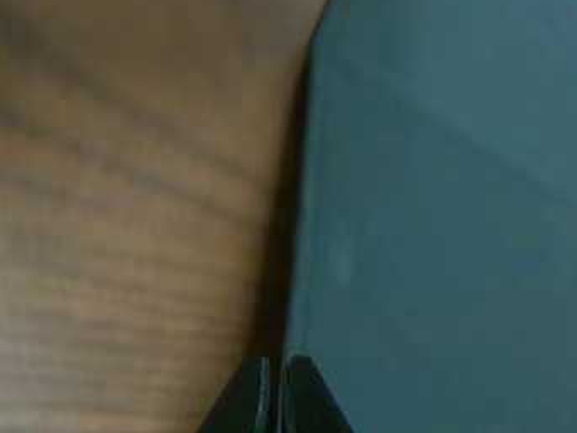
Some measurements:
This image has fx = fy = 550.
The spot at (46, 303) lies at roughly 5 inches from the camera.
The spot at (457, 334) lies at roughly 9 inches from the camera.
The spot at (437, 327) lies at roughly 9 inches from the camera.
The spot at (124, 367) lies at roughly 6 inches from the camera.
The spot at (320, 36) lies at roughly 6 inches from the camera.
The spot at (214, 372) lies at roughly 7 inches from the camera.
